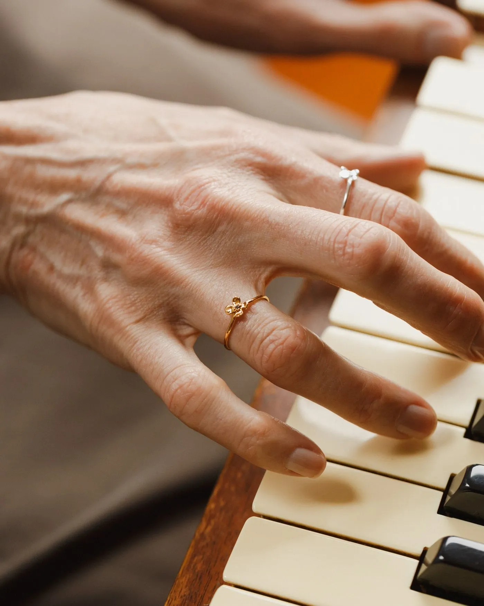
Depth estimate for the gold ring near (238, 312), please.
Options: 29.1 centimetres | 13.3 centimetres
29.1 centimetres
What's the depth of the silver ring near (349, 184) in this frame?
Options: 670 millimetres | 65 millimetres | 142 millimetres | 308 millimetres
308 millimetres
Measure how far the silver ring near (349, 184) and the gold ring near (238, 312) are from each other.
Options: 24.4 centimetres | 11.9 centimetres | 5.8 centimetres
5.8 centimetres
